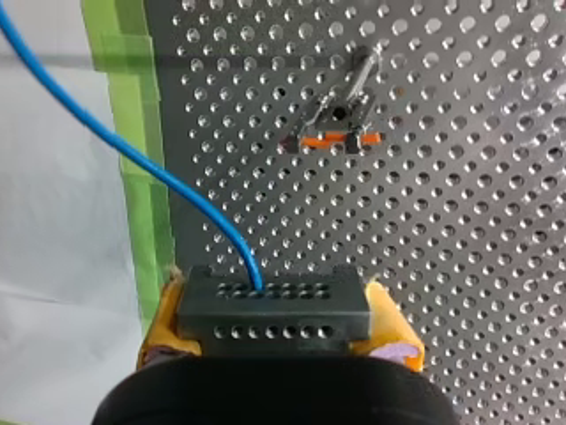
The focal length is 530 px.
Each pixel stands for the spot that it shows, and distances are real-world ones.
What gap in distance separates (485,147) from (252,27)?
176mm

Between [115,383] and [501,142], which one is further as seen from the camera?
[115,383]

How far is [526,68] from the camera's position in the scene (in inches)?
13.18

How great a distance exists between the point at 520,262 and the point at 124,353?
38.1 centimetres

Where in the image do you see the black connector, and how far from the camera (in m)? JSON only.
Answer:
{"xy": [276, 319], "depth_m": 0.109}

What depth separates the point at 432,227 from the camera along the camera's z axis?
39.5 centimetres

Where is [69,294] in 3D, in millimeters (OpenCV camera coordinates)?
(-215, 83, 530)

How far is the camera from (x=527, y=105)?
1.129ft

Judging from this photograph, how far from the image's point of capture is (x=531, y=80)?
0.34m

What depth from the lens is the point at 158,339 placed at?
0.362ft

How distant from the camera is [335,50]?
35.6cm

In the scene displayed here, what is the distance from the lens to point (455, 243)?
39.6 cm

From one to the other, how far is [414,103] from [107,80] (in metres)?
0.23

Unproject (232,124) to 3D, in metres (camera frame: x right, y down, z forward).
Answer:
(-0.038, -0.065, 0.398)

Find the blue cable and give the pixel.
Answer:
(126, 149)

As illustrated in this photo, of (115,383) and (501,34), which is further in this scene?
(115,383)

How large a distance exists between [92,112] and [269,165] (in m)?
0.15

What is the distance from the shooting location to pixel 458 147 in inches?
14.51

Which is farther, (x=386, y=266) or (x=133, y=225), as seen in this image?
(x=133, y=225)
